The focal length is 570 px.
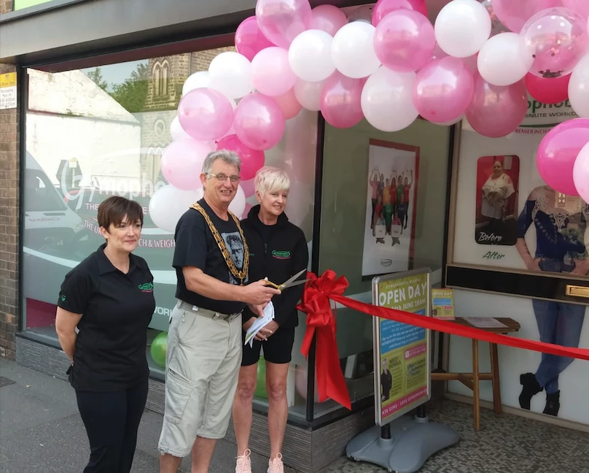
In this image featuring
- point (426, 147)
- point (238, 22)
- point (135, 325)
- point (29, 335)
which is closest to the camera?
point (135, 325)

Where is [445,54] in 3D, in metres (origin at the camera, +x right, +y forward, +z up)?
(0.69, 2.62, 0.83)

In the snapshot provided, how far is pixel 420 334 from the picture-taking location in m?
4.04

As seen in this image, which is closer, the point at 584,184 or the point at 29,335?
the point at 584,184

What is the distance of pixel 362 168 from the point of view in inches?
155

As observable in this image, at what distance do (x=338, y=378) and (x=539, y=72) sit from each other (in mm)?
2129

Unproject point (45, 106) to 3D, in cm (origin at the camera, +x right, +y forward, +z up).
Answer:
(-241, 555, 126)

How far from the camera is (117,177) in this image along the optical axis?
494 cm

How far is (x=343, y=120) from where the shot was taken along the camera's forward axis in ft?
9.46

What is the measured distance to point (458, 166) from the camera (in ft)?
15.6

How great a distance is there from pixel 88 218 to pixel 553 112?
3985 mm

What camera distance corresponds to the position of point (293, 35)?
2896mm

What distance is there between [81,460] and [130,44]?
3.17 m

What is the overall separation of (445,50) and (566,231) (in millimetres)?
2357

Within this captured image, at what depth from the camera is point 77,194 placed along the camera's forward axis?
5293 millimetres

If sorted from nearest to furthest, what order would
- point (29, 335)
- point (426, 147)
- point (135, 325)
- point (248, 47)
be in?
point (135, 325) < point (248, 47) < point (426, 147) < point (29, 335)

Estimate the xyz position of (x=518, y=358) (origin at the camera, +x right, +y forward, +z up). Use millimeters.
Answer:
(1767, 4527, -957)

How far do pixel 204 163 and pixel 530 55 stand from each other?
154 centimetres

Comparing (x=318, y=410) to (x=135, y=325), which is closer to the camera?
(x=135, y=325)

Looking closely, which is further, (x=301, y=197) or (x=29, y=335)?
(x=29, y=335)

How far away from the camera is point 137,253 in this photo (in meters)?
4.75

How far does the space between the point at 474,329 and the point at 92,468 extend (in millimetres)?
1910

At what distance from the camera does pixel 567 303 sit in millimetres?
4215
